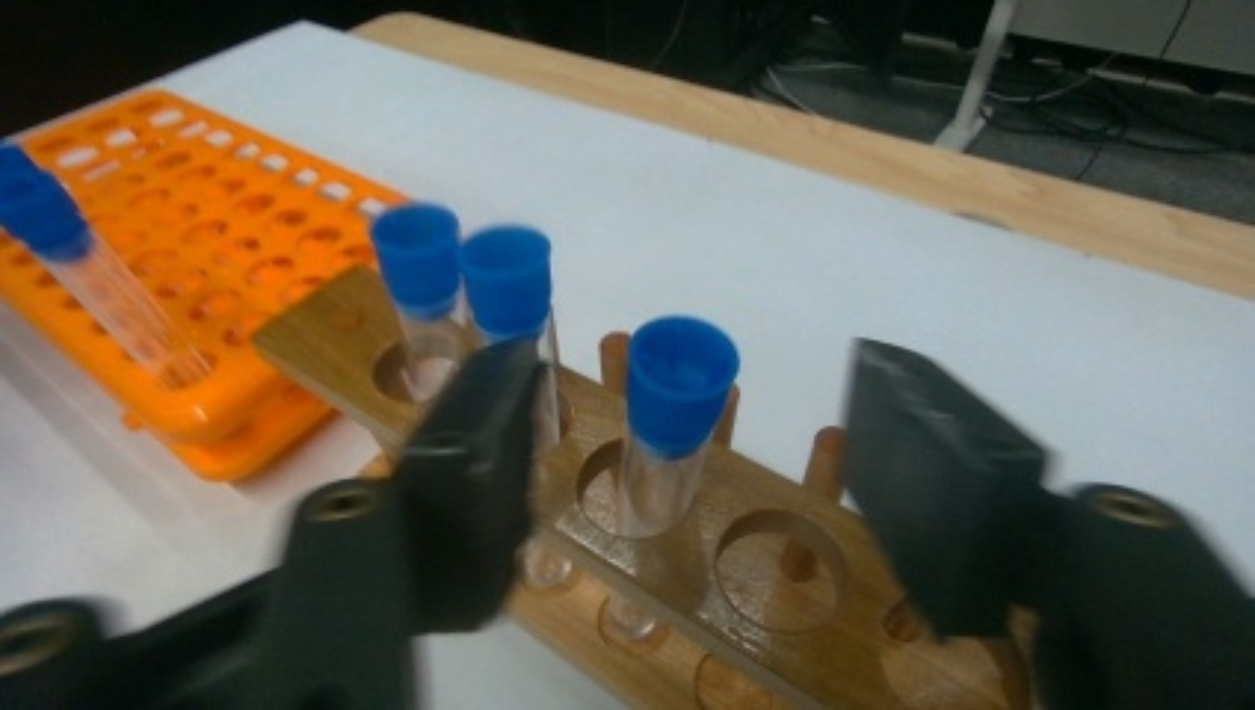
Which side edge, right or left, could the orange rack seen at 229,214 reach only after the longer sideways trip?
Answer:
Right.
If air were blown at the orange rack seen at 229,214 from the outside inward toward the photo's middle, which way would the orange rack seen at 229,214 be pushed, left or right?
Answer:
Right.
